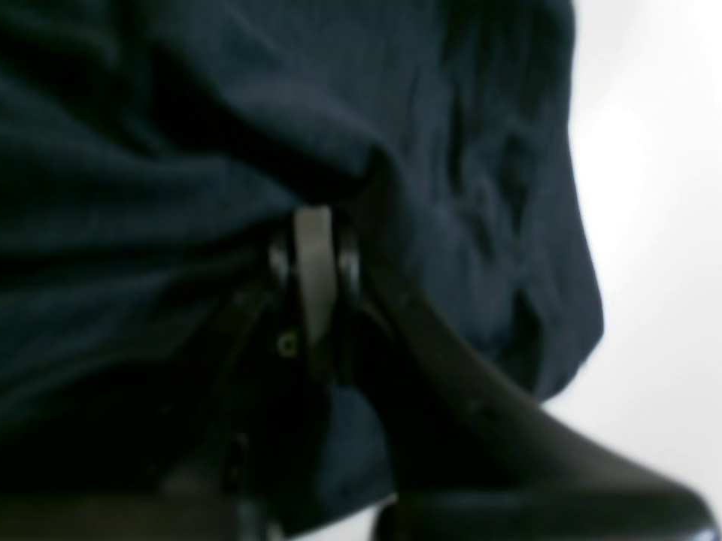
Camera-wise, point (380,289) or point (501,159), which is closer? point (380,289)
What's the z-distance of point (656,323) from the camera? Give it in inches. 6.5 inches or so.
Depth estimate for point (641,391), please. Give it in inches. Maybe 6.2 inches.
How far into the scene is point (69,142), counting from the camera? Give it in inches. Approximately 3.5 inches.
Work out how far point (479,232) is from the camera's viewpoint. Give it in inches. Roughly 5.2 inches.
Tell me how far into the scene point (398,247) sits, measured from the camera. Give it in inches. The depth is 4.7 inches.
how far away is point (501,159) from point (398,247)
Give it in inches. It's about 2.0 inches.
